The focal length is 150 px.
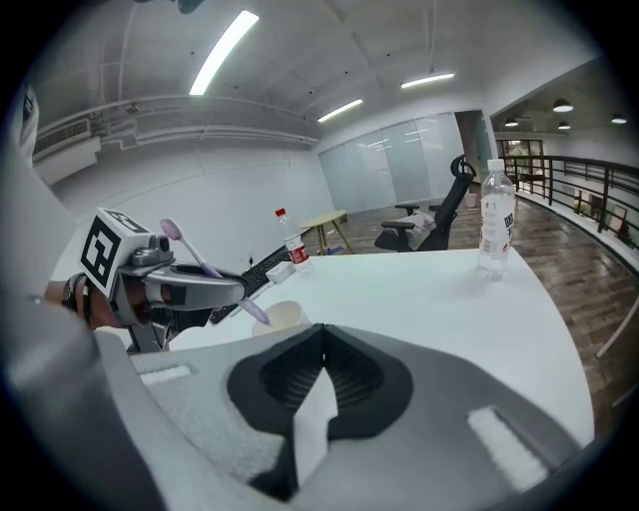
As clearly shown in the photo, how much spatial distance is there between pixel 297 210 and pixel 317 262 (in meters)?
3.748

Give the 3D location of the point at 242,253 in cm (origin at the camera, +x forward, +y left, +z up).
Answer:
(279.9, 163.0, 0.0)

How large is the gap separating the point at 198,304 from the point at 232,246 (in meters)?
3.016

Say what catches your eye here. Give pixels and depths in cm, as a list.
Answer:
- cup (284, 317): 21.5 cm
- toothbrush (205, 264): 15.0 cm

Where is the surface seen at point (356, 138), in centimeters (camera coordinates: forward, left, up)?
(384.4, -101.2, 347.3)

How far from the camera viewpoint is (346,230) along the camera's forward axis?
3.434 metres

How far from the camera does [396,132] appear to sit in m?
3.276

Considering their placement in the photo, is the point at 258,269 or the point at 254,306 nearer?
the point at 254,306

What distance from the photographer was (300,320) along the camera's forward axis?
18.1cm

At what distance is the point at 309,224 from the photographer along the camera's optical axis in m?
1.671

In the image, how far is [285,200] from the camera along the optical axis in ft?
12.117

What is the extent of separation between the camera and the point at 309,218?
4.391m

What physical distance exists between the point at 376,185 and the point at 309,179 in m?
2.120

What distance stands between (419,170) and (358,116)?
94.06 inches

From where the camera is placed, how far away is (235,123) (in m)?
2.299

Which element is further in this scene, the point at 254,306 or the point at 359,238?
the point at 359,238

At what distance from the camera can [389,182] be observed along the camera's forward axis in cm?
404.6

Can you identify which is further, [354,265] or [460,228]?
[460,228]
